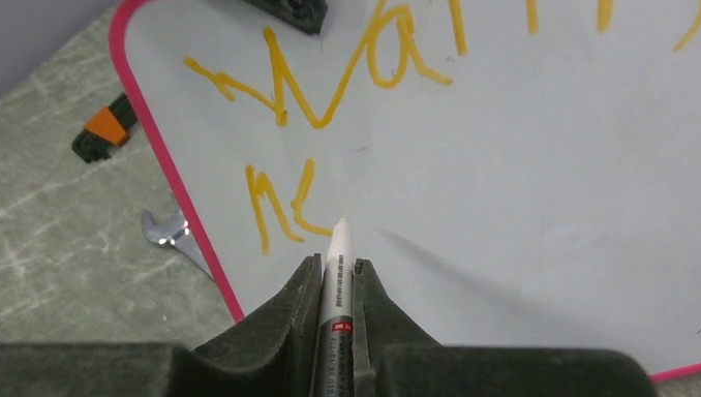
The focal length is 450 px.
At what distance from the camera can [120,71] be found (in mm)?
190

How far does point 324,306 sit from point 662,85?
18.5cm

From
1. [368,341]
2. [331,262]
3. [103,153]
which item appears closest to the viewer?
[368,341]

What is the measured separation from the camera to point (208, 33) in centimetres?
18.6

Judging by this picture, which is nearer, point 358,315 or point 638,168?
point 358,315

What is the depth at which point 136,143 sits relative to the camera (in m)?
0.45

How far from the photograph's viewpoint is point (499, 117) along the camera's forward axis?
0.20 m

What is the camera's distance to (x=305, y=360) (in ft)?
0.30

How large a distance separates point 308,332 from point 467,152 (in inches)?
5.39

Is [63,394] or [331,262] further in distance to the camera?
[331,262]

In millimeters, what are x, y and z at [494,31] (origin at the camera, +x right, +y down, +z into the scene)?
(61, -70, 189)

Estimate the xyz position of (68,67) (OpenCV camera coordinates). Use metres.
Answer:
(-0.319, -0.148, 0.513)

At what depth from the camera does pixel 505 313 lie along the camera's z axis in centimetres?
24.2

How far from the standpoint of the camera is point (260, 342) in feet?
0.26

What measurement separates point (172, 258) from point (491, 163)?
290 mm

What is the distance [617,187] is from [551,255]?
46mm

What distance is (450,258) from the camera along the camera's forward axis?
0.23m

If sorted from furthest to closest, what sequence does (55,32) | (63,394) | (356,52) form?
(55,32), (356,52), (63,394)

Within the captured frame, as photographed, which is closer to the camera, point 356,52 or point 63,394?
point 63,394

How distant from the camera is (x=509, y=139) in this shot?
8.10 inches

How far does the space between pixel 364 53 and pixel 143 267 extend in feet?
0.97

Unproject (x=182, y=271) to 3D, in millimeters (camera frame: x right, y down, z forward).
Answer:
(-142, 62, 379)
